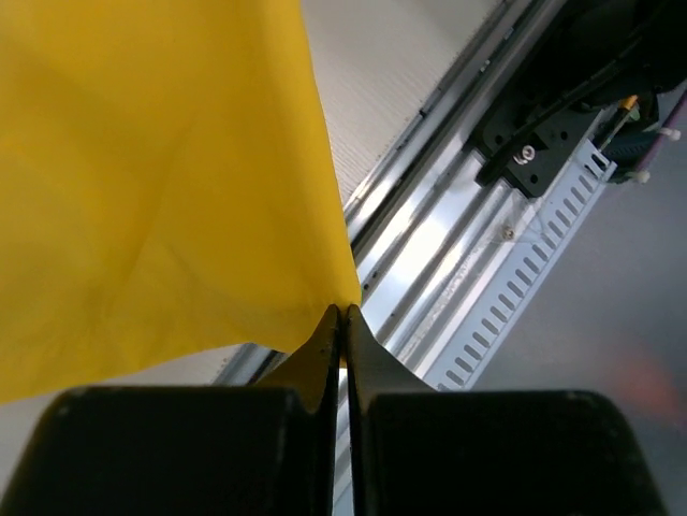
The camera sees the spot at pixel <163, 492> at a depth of 2.9cm.
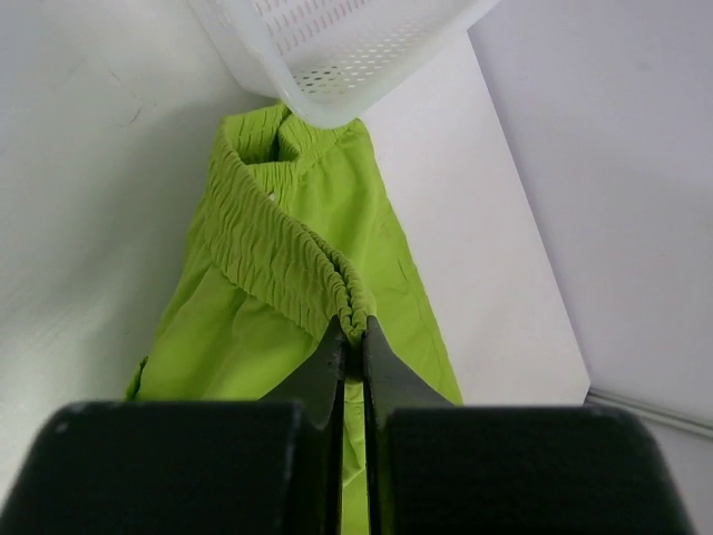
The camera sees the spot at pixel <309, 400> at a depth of 8.0cm.
